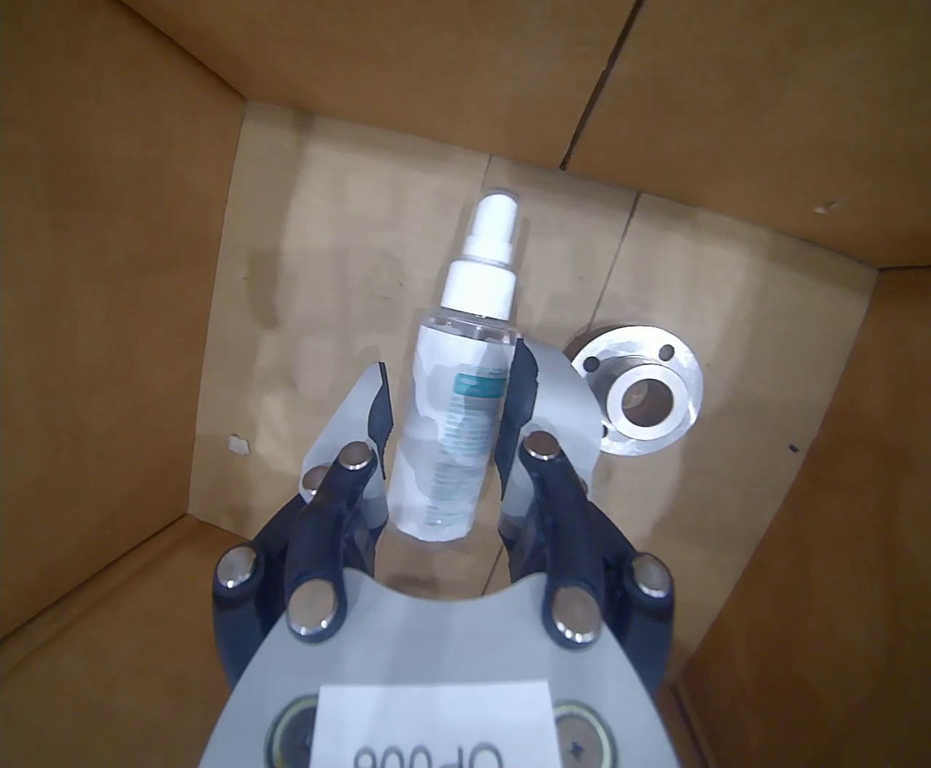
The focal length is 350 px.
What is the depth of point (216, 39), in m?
0.106
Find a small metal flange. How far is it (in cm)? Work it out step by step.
Position in the image: (619, 366)
Endpoints: (623, 326), (663, 447)
Size in the image = √((663 - 623)² + (447 - 326)²) = 127 px
Real size ≈ 5.2 cm
Distance = focal length · real size / size in the image = 350 · 5.2 / 127 = 14.3 cm
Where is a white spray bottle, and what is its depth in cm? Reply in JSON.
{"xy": [463, 353], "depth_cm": 12.2}
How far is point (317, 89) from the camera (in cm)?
12.6
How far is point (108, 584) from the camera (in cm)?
14.1
